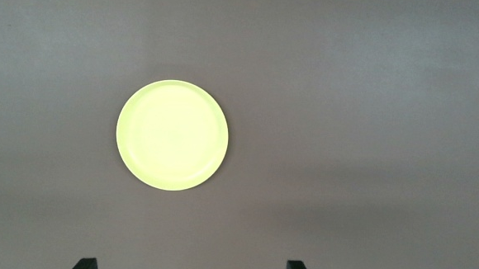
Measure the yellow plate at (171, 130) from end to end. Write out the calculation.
Physical span ≈ 18.5 cm
Opposite edges: (132, 95), (211, 174)
Apparent span = √((211 - 132)² + (174 - 95)²) = 112 px
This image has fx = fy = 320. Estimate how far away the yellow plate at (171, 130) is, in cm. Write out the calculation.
Distance from the camera = focal length · physical span / apparent span = 320 · 18.5 / 112 = 52.9 cm
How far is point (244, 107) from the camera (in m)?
0.540
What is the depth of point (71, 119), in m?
0.539
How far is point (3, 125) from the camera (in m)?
0.538
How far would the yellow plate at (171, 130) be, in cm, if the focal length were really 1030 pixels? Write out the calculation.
Distance from the camera = focal length · physical span / apparent span = 1030 · 18.5 / 112 = 170.1 cm
